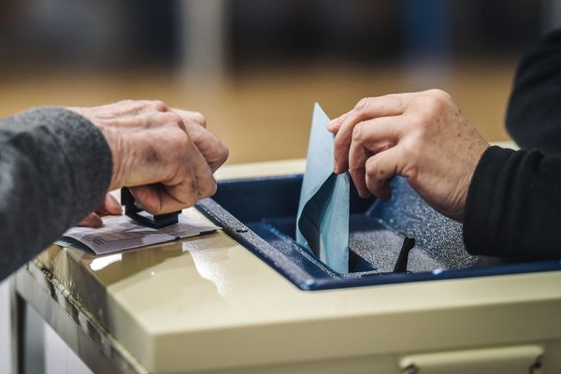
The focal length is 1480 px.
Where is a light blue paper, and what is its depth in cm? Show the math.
Position in the image: (323, 200)
Endpoints: (317, 105), (328, 266)
Size in pixels = √((328 − 317)² + (266 − 105)²) = 161 px
Actual size ≈ 13.5 cm
Distance from the camera = focal length × actual size / size in pixels = 1480 × 13.5 / 161 = 124.1 cm
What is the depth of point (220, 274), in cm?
108.0
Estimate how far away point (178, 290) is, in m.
1.05
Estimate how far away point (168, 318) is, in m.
1.00
